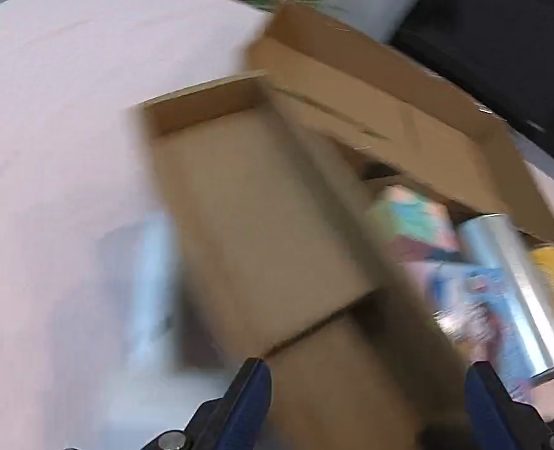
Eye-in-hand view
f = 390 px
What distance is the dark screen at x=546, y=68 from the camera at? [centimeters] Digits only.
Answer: 80.0
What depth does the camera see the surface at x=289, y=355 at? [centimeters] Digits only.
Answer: 14.9
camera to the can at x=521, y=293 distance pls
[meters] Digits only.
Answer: 0.241
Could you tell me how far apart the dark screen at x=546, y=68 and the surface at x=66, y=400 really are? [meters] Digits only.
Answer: 1.164
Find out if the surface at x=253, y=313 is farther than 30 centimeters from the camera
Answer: no
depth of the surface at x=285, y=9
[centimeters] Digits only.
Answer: 45.5
